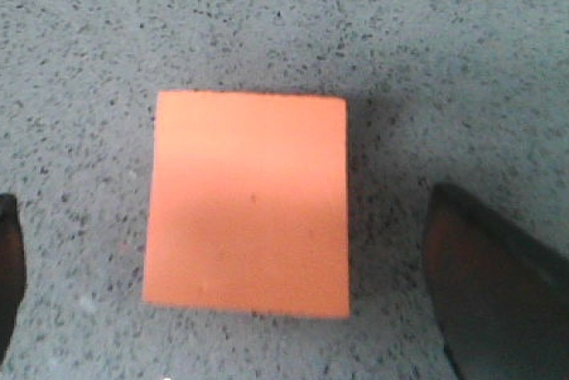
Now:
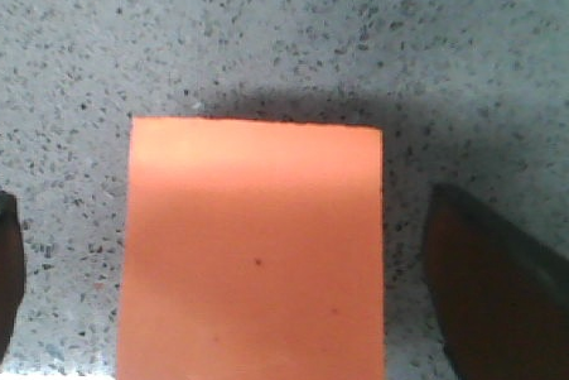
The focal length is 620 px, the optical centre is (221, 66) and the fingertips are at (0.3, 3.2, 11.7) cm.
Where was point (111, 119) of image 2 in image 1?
[135, 113]
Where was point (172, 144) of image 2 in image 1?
[187, 111]
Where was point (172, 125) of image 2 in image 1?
[188, 96]
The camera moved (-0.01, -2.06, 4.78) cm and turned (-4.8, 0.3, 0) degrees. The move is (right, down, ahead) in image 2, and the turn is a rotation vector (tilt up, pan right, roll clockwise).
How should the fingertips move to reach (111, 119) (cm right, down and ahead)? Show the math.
Match in image 1: (135, 113)
Lens distortion: small
Without the rotation = (135, 113) rotated by (4.8, -0.3, 0) degrees = (132, 61)
Shift in y = 61 − 119 = -58 px
Pixels from centre = 61 − 66 = -5 px
Depth = (focal length × move down − pixels from centre × move ahead) ÷ shift = (620 × (-2.06) − (-5) × 4.78) ÷ (-58) = (-1277.2 − (-23.9)) ÷ (-58) = -1253.3 ÷ (-58) = 21.6 cm
Right of the camera = (x − centre x) × depth ÷ focal length = (111 − 221) × 21.6 ÷ 620 = -3.8 cm
Down from the camera = (y − centre y) × depth ÷ focal length = (119 − 66) × 21.6 ÷ 620 = 1.8 cm
Offset = (right, down, depth) − fingertips = (-3.8, 1.8, 21.6) − (0.3, 3.2, 11.7) = (-4.1, -1.4, 9.9) cm
Between the fingers? no
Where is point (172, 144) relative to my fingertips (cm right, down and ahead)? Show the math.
Match in image 1: (187, 111)
Lens distortion: small
Without the rotation = (187, 111) rotated by (4.8, -0.3, 0) degrees = (184, 59)
Shift in y = 59 − 144 = -85 px
Pixels from centre = 59 − 66 = -7 px
Depth = (focal length × move down − pixels from centre × move ahead) ÷ shift = (620 × (-2.06) − (-7) × 4.78) ÷ (-85) = (-1277.2 − (-33.46)) ÷ (-85) = -1243.74 ÷ (-85) = 14.6 cm
Right of the camera = (x − centre x) × depth ÷ focal length = (172 − 221) × 14.6 ÷ 620 = -1.2 cm
Down from the camera = (y − centre y) × depth ÷ focal length = (144 − 66) × 14.6 ÷ 620 = 1.8 cm
Offset = (right, down, depth) − fingertips = (-1.2, 1.8, 14.6) − (0.3, 3.2, 11.7) = (-1.5, -1.4, 2.9) cm
Between the fingers? no
